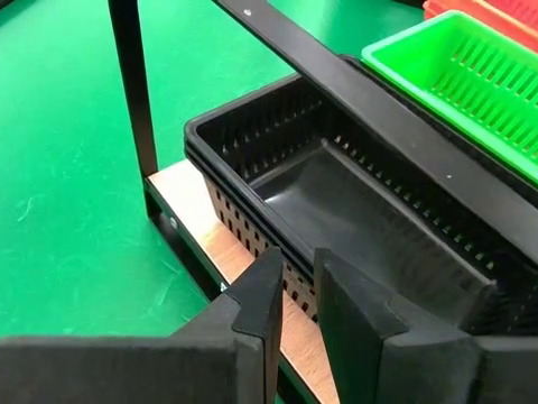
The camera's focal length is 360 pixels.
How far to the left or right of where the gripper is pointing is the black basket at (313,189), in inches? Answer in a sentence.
In the left-right direction, the black basket at (313,189) is displaced from the claw by 0.7 in right.
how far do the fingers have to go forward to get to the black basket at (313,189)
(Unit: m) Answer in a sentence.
In the pointing direction, the distance still to close between the jaws and the black basket at (313,189) is 0.097 m.
